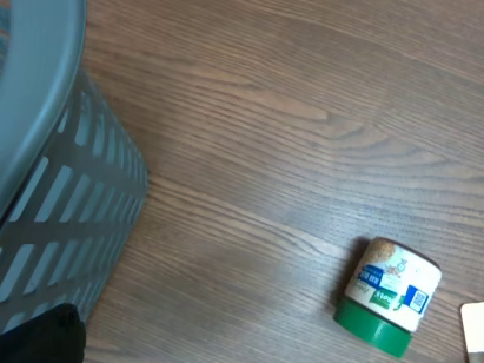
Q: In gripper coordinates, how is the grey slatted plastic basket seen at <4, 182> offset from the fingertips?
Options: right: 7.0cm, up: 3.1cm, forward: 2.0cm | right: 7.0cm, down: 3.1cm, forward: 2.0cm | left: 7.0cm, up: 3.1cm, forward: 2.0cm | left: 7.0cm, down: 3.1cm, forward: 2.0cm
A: left: 7.0cm, up: 3.1cm, forward: 2.0cm
